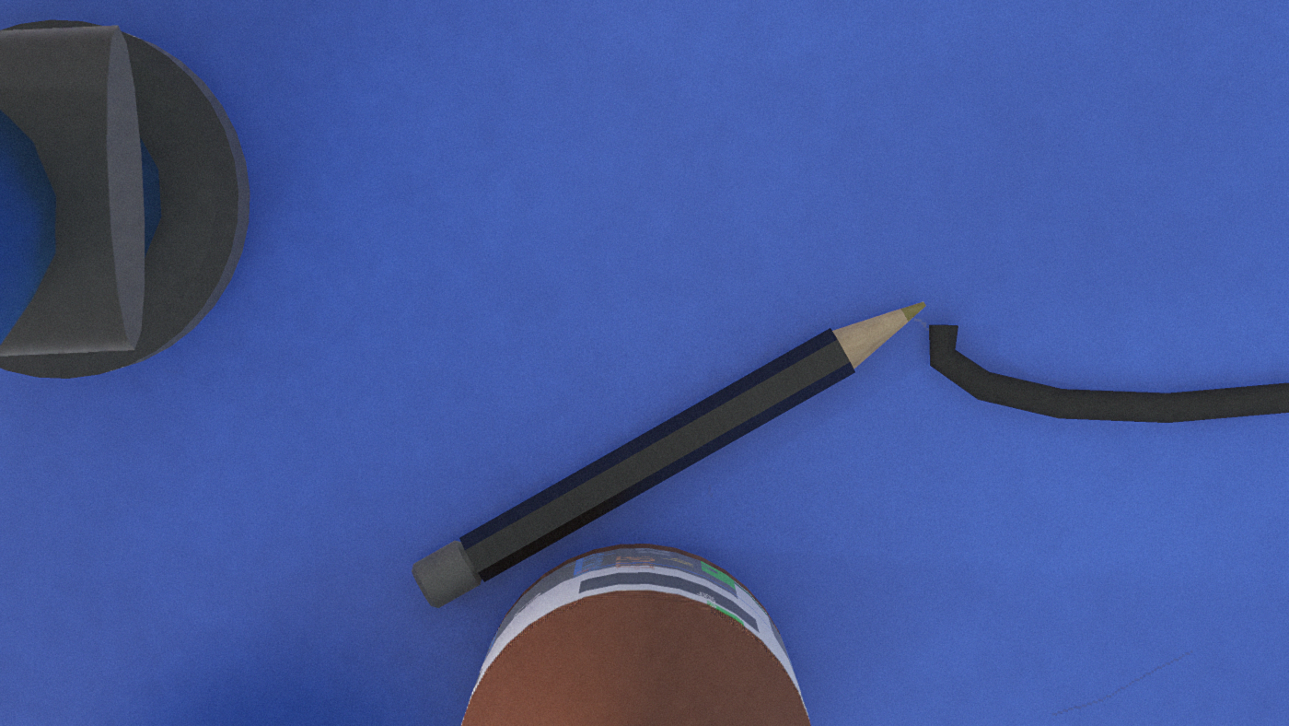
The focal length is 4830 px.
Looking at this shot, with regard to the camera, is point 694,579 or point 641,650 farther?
point 694,579

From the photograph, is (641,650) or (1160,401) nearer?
(641,650)

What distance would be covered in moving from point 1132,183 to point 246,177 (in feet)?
0.58

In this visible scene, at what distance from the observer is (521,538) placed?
37.72 inches

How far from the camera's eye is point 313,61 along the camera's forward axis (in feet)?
3.17

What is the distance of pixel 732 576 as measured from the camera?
96.5 centimetres

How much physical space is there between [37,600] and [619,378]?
0.12 meters

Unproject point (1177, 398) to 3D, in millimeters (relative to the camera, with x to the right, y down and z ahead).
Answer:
(106, 7, 961)

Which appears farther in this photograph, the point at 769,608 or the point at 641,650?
the point at 769,608

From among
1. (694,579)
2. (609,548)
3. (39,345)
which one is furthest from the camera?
(609,548)

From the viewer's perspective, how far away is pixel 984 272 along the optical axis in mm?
966

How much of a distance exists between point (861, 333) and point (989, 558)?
53 mm

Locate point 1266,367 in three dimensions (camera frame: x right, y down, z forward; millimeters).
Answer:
(124, 1, 966)

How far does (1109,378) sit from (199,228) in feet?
0.61

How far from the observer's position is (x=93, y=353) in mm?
932

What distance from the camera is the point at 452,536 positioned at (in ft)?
3.17

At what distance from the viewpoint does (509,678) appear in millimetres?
820

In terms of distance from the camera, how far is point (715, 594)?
0.88 m

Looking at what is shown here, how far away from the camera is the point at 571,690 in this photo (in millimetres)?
804

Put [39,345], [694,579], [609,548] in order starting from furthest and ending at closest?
[609,548] → [694,579] → [39,345]

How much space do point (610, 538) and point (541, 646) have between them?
148mm

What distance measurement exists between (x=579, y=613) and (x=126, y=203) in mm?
107

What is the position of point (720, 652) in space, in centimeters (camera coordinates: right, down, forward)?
(1.3, 4.9, 81.8)
